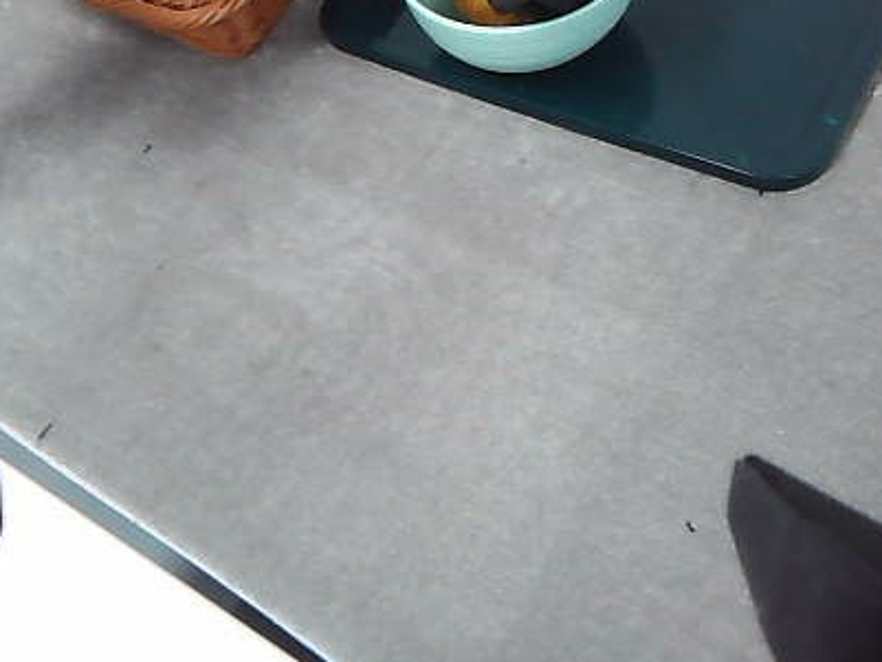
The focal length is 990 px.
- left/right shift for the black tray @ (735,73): Right 17 centimeters.
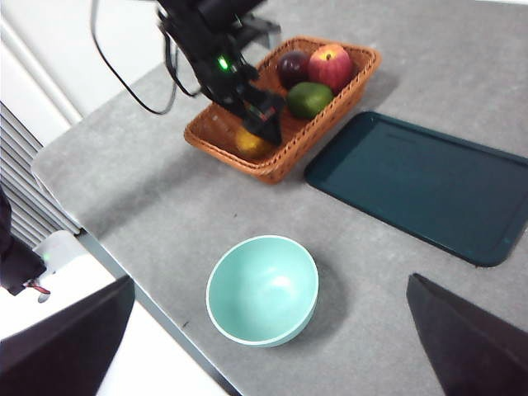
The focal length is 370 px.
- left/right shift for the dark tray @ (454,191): Right 22 centimeters.
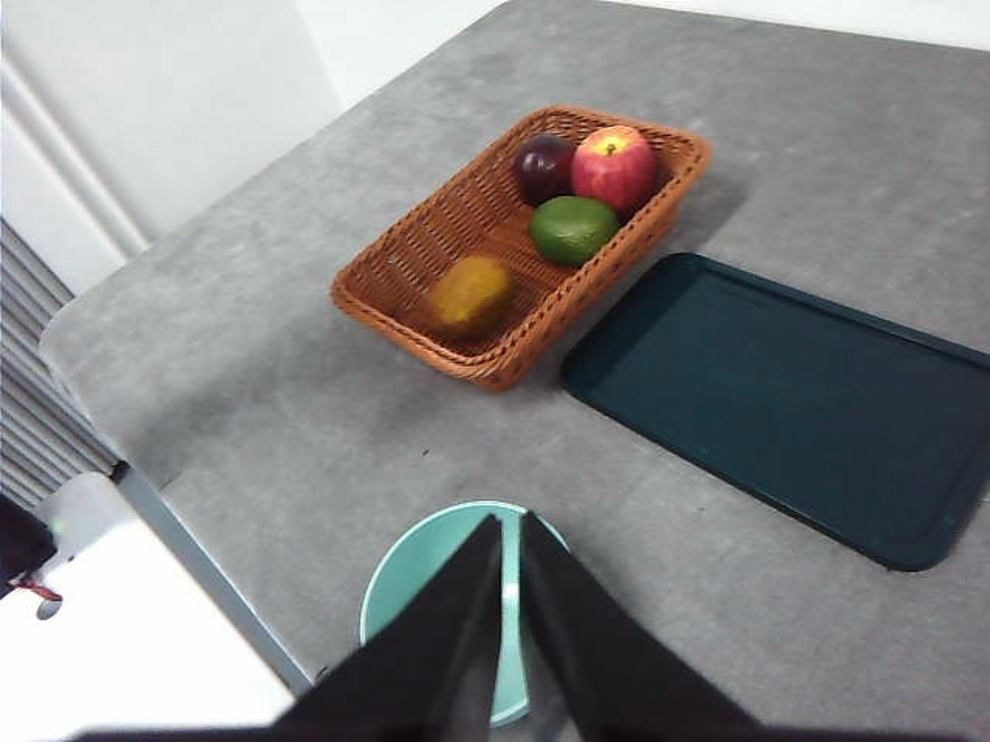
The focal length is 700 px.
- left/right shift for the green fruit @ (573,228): Right 5 centimeters.
